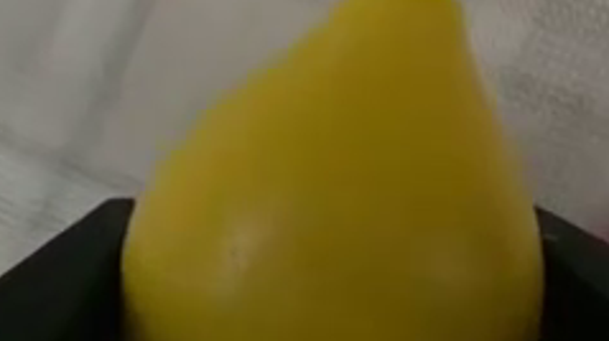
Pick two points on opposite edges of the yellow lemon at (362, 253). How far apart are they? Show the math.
Real span ≈ 4.2 cm
Opposite edges: (132, 336), (525, 195)
Apparent span = √((525 - 132)² + (336 - 195)²) = 418 px
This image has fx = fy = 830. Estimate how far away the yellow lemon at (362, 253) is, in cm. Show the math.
Distance from the camera = focal length × real span / apparent span = 830 × 4.2 / 418 = 8.3 cm
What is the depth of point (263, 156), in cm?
7.9
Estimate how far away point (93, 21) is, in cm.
11.1
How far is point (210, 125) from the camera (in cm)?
8.6
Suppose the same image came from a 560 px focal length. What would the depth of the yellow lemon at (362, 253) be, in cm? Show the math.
Distance from the camera = focal length × real span / apparent span = 560 × 4.2 / 418 = 5.6 cm
